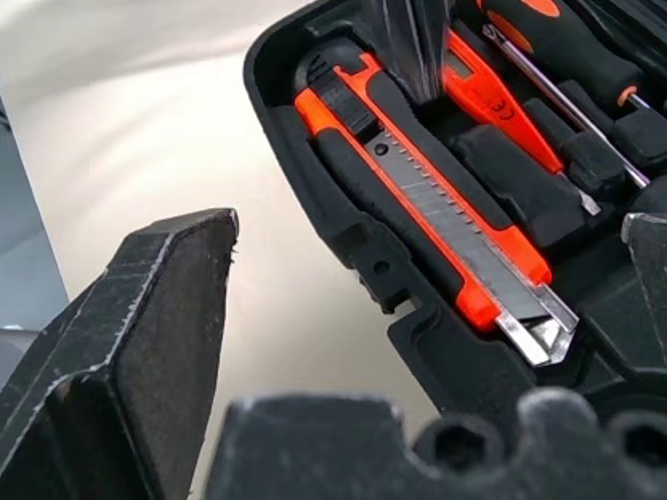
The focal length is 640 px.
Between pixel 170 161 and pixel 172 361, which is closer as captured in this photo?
pixel 172 361

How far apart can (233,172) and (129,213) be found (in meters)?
0.043

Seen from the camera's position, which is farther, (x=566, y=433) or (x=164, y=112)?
(x=164, y=112)

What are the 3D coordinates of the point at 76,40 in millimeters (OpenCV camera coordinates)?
(-124, -102, 313)

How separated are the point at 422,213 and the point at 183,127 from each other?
0.121 metres

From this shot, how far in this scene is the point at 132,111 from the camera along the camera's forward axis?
0.281 m

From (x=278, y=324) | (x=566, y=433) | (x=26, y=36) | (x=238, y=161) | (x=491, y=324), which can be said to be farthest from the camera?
(x=26, y=36)

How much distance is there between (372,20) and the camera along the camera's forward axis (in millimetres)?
163

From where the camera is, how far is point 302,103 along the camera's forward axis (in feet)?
0.776

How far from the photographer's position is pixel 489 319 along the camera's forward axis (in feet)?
0.593

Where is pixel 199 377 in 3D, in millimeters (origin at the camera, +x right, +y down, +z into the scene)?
(-17, 16, 85)

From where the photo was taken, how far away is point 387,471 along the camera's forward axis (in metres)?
0.047

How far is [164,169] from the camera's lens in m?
0.261

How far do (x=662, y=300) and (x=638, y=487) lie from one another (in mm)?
51

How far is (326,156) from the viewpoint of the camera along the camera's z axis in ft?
0.734

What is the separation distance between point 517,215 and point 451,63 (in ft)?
0.236

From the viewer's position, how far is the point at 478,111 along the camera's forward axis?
0.726ft
